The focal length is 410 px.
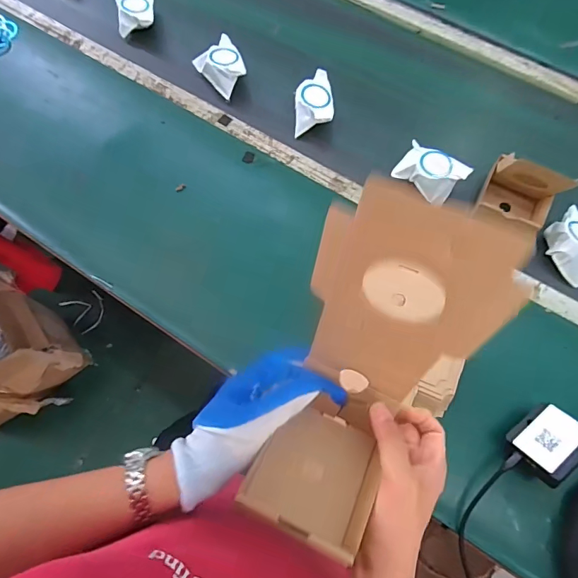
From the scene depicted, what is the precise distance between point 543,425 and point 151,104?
2.685ft

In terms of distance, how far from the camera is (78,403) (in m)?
1.260

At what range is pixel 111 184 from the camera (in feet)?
2.229

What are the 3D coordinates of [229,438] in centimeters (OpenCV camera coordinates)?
(-4.7, 11.9, 32.3)

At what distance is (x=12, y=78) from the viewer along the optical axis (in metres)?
0.776

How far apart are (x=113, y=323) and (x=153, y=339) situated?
16.2 centimetres

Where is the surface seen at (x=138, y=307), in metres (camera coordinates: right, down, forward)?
(-0.228, 0.028, 0.615)

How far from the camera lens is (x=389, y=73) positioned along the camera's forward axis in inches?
32.33

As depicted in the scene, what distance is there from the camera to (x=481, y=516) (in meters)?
0.501

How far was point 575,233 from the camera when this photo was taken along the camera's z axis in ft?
2.118

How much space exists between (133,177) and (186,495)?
544mm

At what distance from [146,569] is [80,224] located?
54.8 cm

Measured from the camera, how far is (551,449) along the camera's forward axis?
19.70 inches

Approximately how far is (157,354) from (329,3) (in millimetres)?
1087

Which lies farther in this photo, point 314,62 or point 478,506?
point 314,62

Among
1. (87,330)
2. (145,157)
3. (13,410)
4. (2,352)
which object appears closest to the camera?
(145,157)

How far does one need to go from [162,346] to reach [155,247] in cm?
75.6

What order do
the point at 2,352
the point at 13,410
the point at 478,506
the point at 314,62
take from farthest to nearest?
the point at 13,410 → the point at 2,352 → the point at 314,62 → the point at 478,506

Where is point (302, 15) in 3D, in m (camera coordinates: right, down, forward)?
(0.028, -0.579, 0.859)

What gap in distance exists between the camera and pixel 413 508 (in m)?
0.308

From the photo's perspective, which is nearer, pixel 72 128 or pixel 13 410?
pixel 72 128

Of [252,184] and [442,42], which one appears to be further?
[442,42]

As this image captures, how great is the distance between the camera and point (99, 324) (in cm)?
138.1
